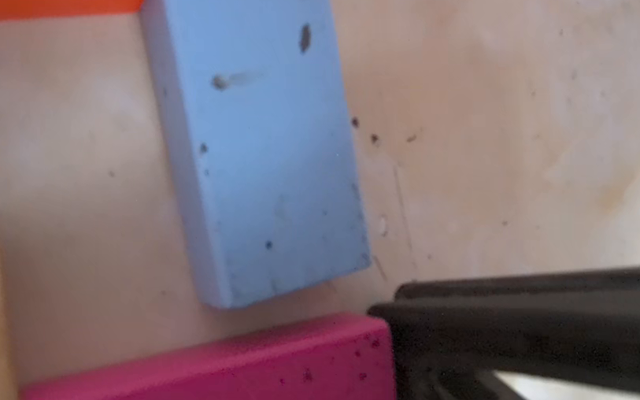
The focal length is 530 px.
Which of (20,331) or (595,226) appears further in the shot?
(595,226)

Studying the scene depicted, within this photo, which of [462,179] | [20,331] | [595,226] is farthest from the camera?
[595,226]

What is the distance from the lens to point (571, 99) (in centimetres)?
14.6

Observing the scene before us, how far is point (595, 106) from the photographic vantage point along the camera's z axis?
151mm

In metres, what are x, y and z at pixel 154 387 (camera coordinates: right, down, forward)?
(-0.024, 0.025, 0.071)

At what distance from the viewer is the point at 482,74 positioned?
13.0cm

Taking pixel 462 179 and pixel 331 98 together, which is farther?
pixel 462 179

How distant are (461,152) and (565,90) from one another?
3.8 cm

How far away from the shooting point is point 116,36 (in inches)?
3.42

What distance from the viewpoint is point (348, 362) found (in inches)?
3.47

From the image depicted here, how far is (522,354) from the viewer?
80 millimetres

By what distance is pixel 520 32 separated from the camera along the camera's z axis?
0.451ft

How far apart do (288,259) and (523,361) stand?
0.037 meters

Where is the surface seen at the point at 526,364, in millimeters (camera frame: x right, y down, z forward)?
(29, 23, 79)

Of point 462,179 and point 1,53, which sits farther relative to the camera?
point 462,179

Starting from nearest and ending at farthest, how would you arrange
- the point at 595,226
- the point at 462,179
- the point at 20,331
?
the point at 20,331 → the point at 462,179 → the point at 595,226

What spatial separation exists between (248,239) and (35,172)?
35 millimetres

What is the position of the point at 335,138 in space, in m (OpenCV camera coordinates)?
(0.002, -0.009, 0.090)

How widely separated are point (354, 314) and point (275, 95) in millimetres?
41

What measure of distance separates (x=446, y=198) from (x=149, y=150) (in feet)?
0.218

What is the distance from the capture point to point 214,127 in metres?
0.080

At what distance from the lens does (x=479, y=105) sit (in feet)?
0.424
